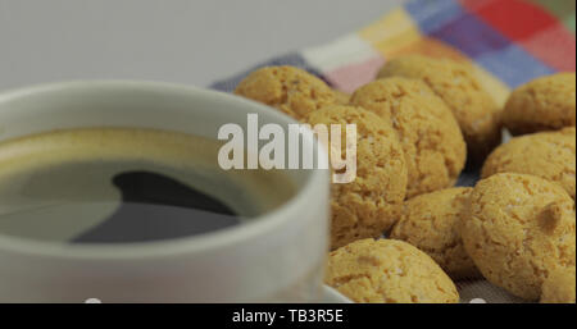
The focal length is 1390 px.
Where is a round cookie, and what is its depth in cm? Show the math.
Location: (371, 178)
Opposite edges: (360, 108), (368, 237)
Span in pixels = sqrt((368 - 360)**2 + (237 - 108)**2) = 129 px
Physical span ~ 3.7 cm
Distance from the camera = focal length * physical span / span in pixels = 1390 * 3.7 / 129 = 39.9 cm
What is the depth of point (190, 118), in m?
0.33
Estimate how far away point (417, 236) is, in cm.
41.1
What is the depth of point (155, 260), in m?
0.28
